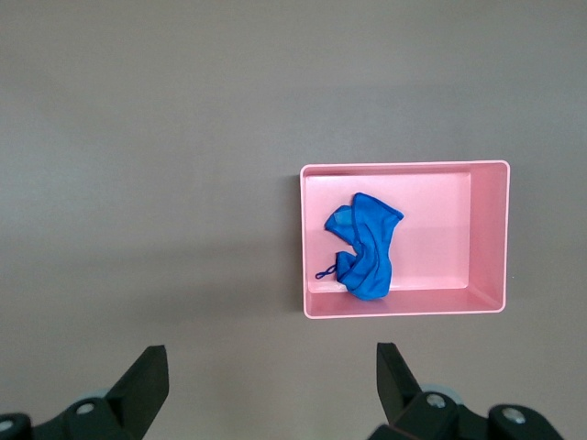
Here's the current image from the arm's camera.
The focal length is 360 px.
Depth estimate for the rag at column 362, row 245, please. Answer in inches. From the lens, the rag at column 362, row 245 is about 24.5 in away.
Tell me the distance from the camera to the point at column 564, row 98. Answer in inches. The estimated depth of the point at column 564, row 98 from the camera is 24.5 in.
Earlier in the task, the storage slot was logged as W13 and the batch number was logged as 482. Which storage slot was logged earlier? The storage slot was logged as W13.
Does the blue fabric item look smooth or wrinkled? It looks wrinkled, with soft folds and creases.
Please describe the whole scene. A pink rectangular bin sits on a plain grey surface with a crumpled blue cloth item inside it, which has a thin cord at one end. Two black gripper fingers reach in from the bottom edge of the photo. The rest of the surface is empty.
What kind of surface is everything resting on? It is a smooth, plain grey surface with a slight sheen.
